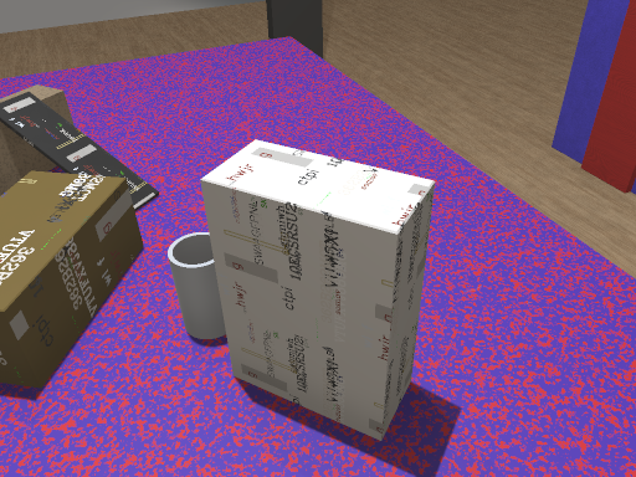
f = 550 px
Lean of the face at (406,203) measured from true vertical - 90°
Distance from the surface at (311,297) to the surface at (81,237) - 19.4 cm
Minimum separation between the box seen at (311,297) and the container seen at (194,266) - 2.6 cm
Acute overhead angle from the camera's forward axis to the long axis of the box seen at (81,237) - 11°
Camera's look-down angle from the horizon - 36°
